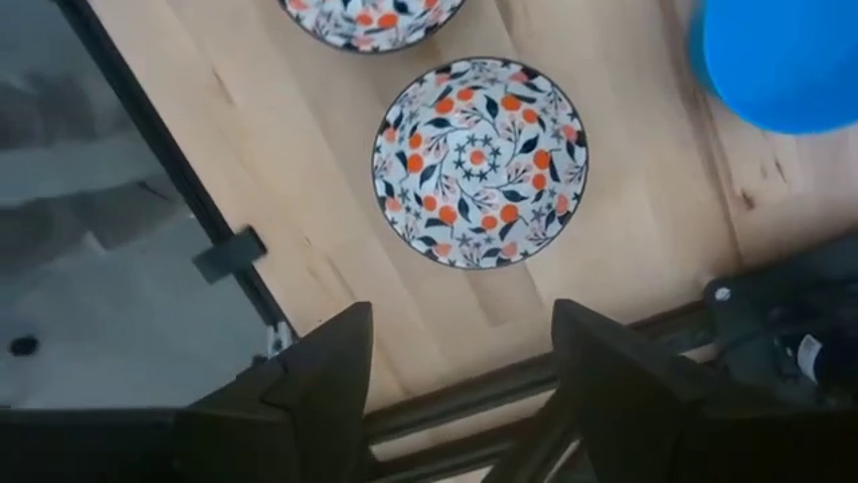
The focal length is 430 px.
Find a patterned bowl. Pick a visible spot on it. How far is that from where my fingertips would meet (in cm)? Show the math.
Where the fingertips would meet: pixel (466, 318), depth: about 10.9 cm
Patterned bowl: pixel (480, 153), depth: about 28.6 cm
Ahead = object depth - fingertip depth = 28.6 - 10.9 = 17.7 cm
Right of the fingertips: about 2.6 cm
Down from the fingertips: about -7.9 cm
Total distance = sqrt(ahead^2 + right^2 + down^2) = sqrt(17.7^2 + 2.6^2 + (-7.9)^2) = 19.6 cm
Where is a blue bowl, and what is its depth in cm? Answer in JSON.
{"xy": [772, 47], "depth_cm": 25.1}
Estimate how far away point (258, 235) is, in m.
0.33
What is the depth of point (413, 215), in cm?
27.3
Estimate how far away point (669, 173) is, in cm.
28.8
